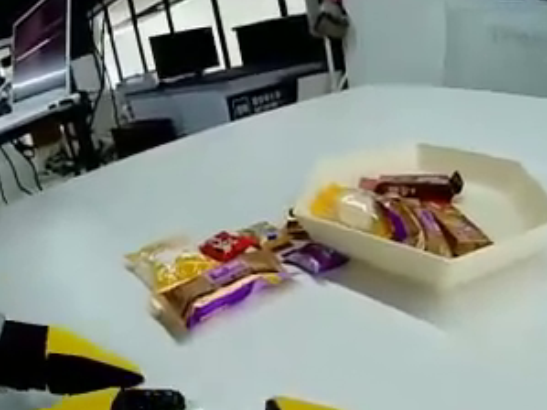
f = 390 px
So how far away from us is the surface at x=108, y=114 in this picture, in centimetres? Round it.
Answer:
Close to 457 centimetres.
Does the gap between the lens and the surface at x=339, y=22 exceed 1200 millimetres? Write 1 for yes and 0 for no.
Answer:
1
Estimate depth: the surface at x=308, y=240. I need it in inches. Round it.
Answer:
Maybe 11 inches.
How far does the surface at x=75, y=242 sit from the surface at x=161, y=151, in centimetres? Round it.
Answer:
They're about 35 centimetres apart.
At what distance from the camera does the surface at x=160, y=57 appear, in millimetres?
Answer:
Somewhere near 2631 millimetres.
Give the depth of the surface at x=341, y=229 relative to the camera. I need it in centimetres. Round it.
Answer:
It's roughly 23 centimetres from the lens.
